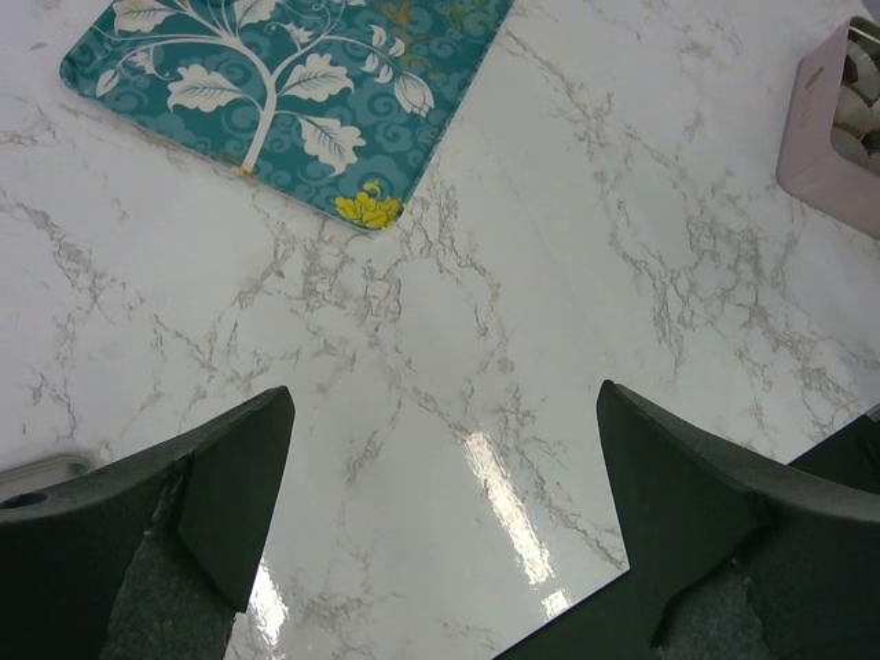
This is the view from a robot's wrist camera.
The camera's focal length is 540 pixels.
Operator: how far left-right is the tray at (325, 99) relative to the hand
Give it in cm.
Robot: From here, 9.5 cm to the left.
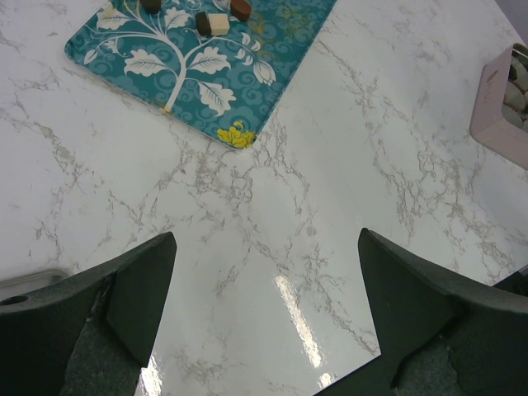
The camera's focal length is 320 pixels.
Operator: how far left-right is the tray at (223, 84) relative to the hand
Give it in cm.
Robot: From here, 6.0 cm to the left.
